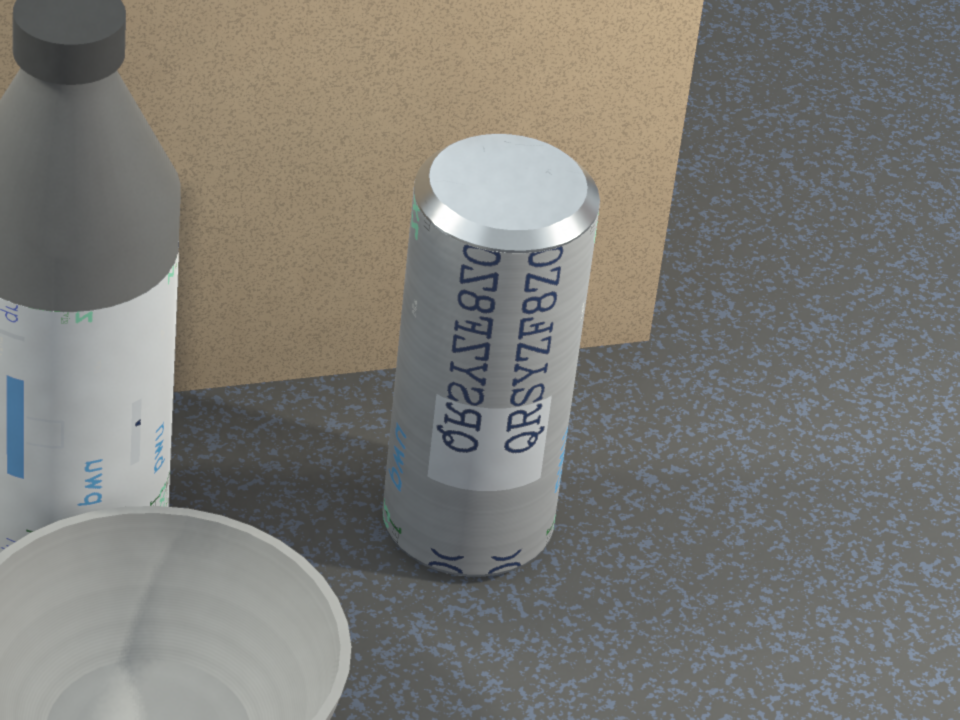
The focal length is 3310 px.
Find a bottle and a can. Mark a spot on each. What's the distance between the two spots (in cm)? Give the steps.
Bottle: pixel (82, 276), depth ≈ 89.8 cm
Can: pixel (487, 352), depth ≈ 94.3 cm
Offset in the image plane ≈ 11.2 cm
Depth offset = 94.3 − 89.8 = 4.5 cm
Distance = √(offset in the image plane² + depth offset²) = √(11.2² + 4.5²) = 12.1 cm
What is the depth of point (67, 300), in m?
0.90
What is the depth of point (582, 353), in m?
1.09
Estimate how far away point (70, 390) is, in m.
0.92
